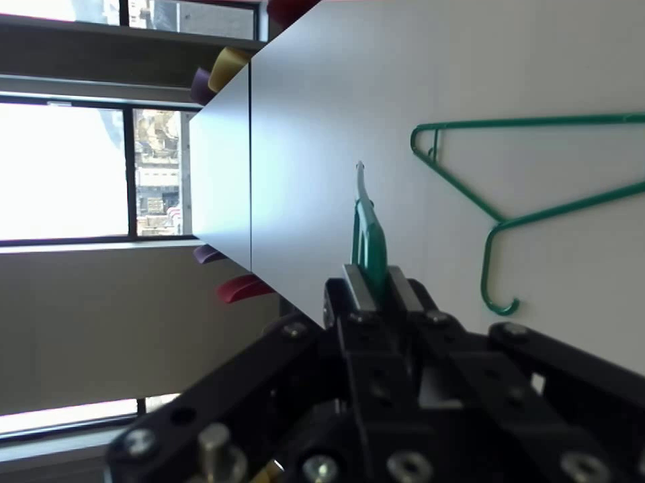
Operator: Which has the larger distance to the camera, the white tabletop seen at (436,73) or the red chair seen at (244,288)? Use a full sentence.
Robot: Seen from the camera, of the white tabletop seen at (436,73) and the red chair seen at (244,288) the further one is the red chair.
